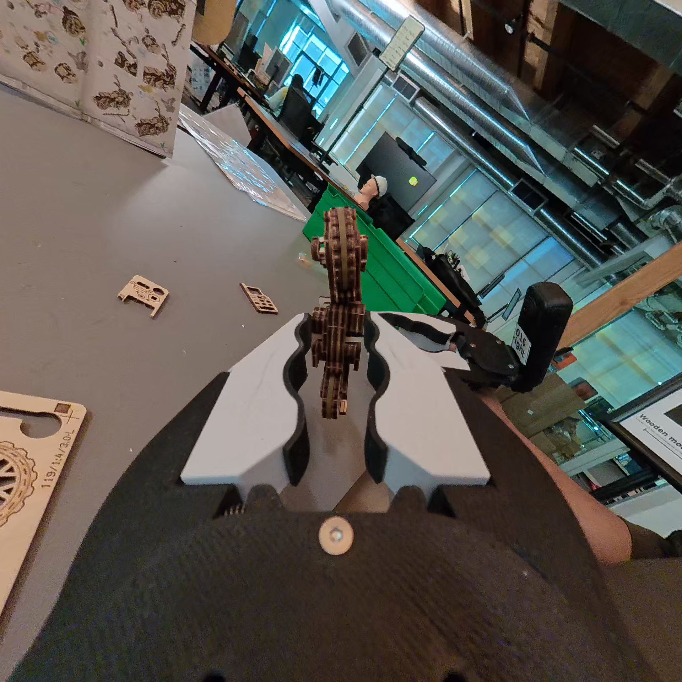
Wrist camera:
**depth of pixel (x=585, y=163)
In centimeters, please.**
350.2 centimeters

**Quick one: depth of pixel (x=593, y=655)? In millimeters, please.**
38 millimeters

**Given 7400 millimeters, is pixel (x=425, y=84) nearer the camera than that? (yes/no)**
yes

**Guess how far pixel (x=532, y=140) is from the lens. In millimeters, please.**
4093 millimeters

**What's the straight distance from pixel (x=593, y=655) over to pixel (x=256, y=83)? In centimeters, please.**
530.8 centimeters

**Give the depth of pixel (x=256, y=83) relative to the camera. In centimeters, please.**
384.9 centimeters

